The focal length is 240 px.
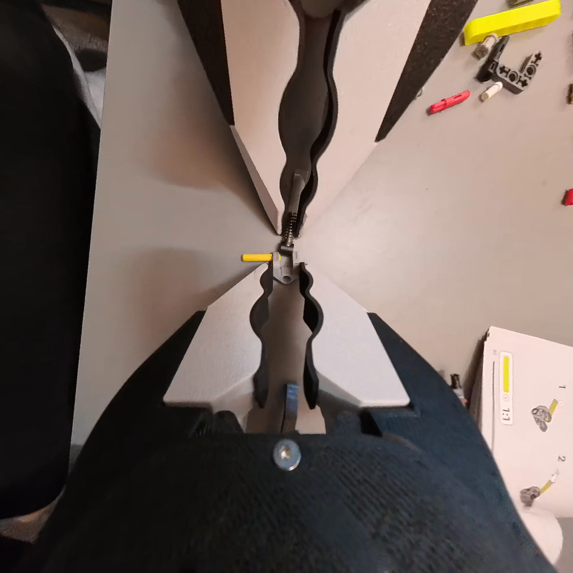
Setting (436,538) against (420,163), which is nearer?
(436,538)

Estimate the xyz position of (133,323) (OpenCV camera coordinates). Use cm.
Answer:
(-9.9, 2.4, 15.5)

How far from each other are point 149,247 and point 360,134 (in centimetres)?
13.2

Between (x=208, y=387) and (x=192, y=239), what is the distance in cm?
10.9

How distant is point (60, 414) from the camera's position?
0.511ft

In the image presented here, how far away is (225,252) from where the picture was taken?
0.503ft

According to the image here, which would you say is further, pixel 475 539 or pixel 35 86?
pixel 35 86

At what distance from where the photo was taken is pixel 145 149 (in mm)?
143

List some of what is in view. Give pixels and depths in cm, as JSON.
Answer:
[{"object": "spring", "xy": [289, 226], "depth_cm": 14.8}, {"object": "small grey connector", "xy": [283, 267], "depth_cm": 15.5}, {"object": "yellow axle", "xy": [255, 257], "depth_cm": 15.2}]

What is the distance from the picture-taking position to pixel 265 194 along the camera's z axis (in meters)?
0.124

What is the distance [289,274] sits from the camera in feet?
0.508

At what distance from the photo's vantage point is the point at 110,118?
140 mm

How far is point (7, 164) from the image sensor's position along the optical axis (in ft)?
0.393

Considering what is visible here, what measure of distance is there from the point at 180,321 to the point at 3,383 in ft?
0.300

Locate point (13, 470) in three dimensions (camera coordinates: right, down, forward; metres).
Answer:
(-0.159, 0.107, 0.140)

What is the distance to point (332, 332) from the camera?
8.5cm

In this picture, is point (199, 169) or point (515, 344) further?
point (515, 344)

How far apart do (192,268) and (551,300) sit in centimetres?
24.6
